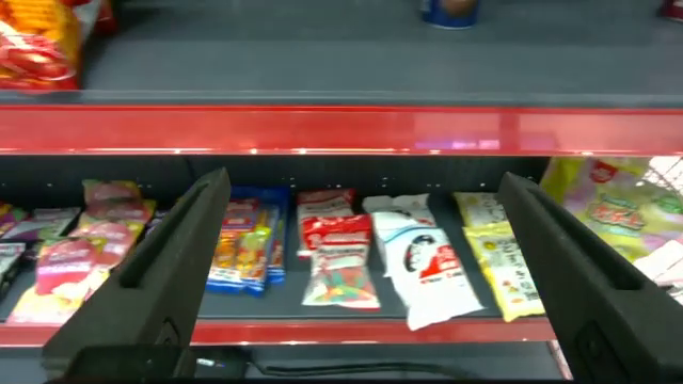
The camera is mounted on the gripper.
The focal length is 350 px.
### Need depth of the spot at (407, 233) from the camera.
approximately 597 millimetres

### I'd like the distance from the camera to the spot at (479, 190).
approximately 747 millimetres

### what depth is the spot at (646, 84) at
approximately 300 millimetres

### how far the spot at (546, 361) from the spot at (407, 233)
approximately 616 millimetres

